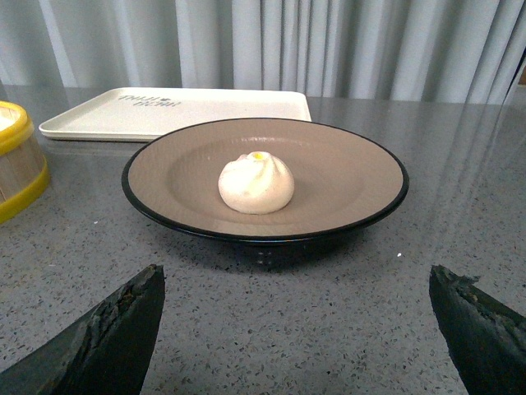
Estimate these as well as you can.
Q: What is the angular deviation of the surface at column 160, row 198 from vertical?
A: 67°.
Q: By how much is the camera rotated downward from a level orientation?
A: 30°.
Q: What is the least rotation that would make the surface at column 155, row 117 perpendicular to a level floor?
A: 89°.
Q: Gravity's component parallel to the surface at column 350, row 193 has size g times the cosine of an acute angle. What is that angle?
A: 56°.
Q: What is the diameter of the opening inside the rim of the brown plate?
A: 7.9 inches.
